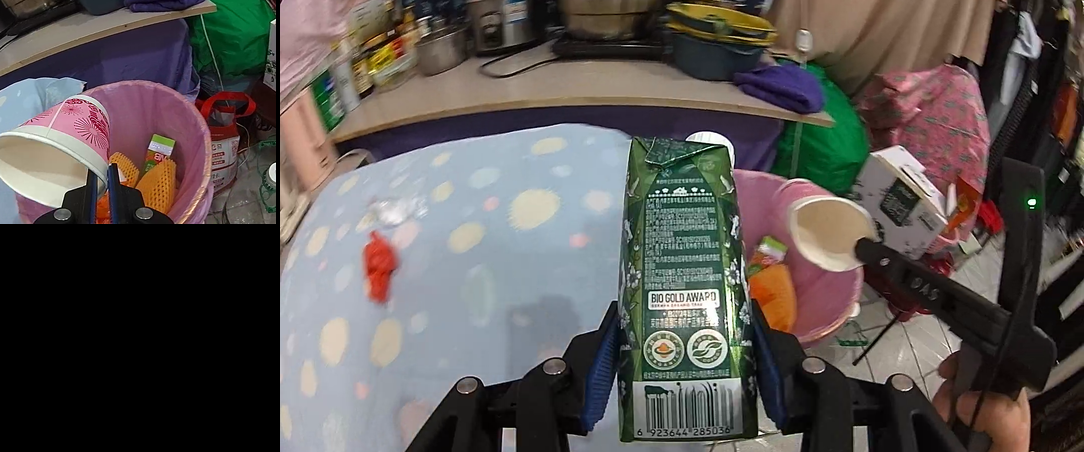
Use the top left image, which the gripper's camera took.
- Tell me which of the counter at pixel (67,31) and the pink bin at pixel (192,128) is more distant from the lens. Return JSON.
- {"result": "counter"}
- Tell me which of point (10,2) and point (95,126) is more distant from the lens. Return JSON.
- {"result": "point (10,2)"}
- Tell me which of point (8,107) and point (195,174) is more distant from the lens. Return JSON.
- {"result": "point (8,107)"}
- Tell me which of point (62,161) and point (36,70) is more distant from the lens. Return JSON.
- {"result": "point (36,70)"}
- Point (3,49) — depth, in centimetres? Return JSON.
- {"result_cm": 62.4}
- How far is it from the pink bin at pixel (192,128) over to point (8,107), in centimetres? Return JSON.
- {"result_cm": 37.2}
- The counter at pixel (67,31) from point (95,126), distance, in centimetres? Return JSON.
- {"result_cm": 47.0}
